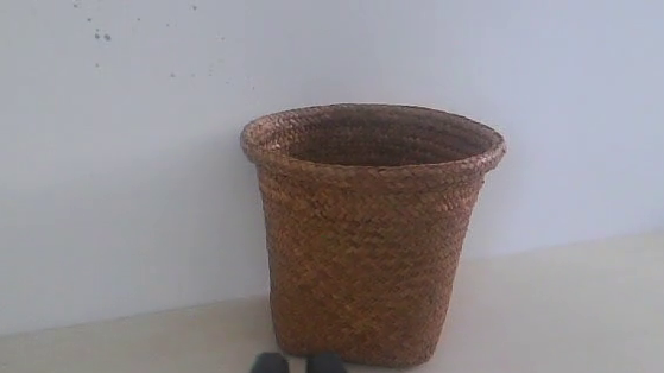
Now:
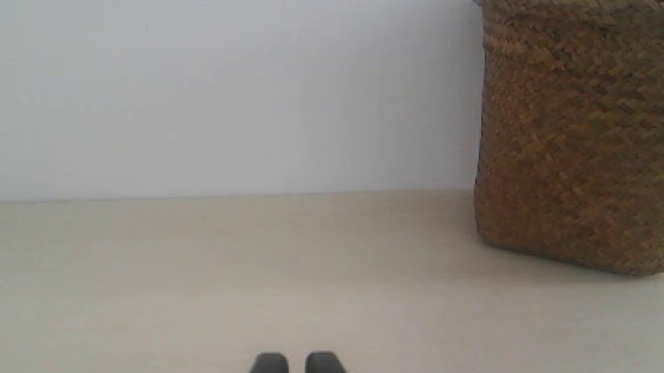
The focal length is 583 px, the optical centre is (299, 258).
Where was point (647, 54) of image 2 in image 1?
[378, 205]
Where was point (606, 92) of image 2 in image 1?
[354, 233]
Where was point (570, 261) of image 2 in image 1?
[354, 363]
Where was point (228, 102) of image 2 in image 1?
[21, 245]
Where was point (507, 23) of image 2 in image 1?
[272, 177]
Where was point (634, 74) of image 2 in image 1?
[372, 220]
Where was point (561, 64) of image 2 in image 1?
[317, 212]
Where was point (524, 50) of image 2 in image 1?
[288, 199]
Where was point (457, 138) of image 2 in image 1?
[252, 254]
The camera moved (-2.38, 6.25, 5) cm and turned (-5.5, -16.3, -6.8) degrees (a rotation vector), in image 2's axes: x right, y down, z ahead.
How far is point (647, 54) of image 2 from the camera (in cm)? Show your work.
In image 1: (378, 205)
Lens distortion: small
Without the rotation = (378, 205) rotated by (5.5, 16.3, 6.8) degrees = (571, 162)
Shift in y = 162 − 54 = 108 px
Pixels from centre = 162 − 258 = -96 px
Depth = (focal length × move down − pixels from centre × move ahead) / shift = (583 × 6.25 − (-96) × 5) / 108 = (3643.75 − (-480)) / 108 = 4123.75 / 108 = 38.2 cm
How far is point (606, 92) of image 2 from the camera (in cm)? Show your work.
In image 1: (354, 233)
Lens distortion: small
Without the rotation = (354, 233) rotated by (5.5, 16.3, 6.8) degrees = (538, 190)
Shift in y = 190 − 92 = 98 px
Pixels from centre = 190 − 258 = -68 px
Depth = (focal length × move down − pixels from centre × move ahead) / shift = (583 × 6.25 − (-68) × 5) / 98 = (3643.75 − (-340)) / 98 = 3983.75 / 98 = 40.7 cm
